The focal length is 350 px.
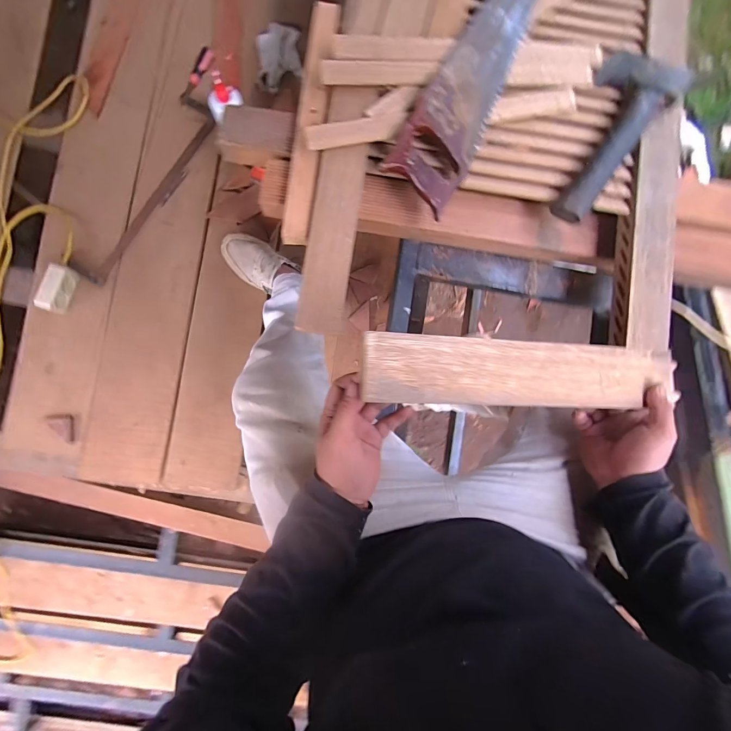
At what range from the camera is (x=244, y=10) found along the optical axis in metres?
0.970

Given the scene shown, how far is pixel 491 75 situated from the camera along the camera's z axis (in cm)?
50.0

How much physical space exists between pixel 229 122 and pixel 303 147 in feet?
0.439

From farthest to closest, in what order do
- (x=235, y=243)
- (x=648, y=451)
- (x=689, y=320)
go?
(x=689, y=320) > (x=235, y=243) > (x=648, y=451)

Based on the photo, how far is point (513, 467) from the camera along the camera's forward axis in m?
0.476

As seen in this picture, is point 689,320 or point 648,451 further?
point 689,320

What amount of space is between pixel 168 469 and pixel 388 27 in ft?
3.269

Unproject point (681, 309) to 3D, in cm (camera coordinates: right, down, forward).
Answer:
(122.3, -21.6, 135.7)

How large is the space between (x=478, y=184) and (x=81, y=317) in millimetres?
954

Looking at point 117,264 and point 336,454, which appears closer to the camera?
point 336,454

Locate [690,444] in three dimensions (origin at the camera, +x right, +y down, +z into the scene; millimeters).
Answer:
(1343, 325, 1450)

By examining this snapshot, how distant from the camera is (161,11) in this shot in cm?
96.2

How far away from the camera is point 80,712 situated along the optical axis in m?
1.371

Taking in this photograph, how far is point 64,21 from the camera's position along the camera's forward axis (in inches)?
37.66

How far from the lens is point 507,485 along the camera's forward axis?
0.461 m

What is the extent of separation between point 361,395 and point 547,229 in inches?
16.43

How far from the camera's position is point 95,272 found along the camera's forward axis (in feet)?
2.900

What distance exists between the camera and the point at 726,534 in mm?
1383

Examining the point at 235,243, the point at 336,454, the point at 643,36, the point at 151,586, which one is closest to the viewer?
the point at 336,454

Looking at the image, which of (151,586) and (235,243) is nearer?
(235,243)

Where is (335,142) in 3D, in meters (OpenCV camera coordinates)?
(-0.041, -0.307, 0.484)

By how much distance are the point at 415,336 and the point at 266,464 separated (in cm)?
25.9

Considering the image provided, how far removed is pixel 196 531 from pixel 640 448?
3.396 ft
